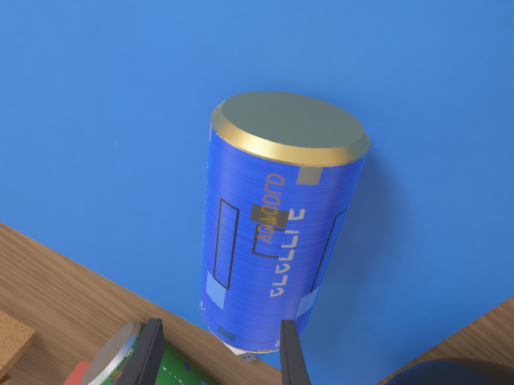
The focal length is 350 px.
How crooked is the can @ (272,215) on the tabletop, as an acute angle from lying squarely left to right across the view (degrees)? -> 82
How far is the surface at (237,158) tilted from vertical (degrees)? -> 66
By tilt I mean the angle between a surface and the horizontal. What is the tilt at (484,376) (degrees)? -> 67
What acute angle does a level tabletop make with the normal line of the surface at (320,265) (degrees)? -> 33
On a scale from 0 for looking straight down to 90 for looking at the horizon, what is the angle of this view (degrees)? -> 35
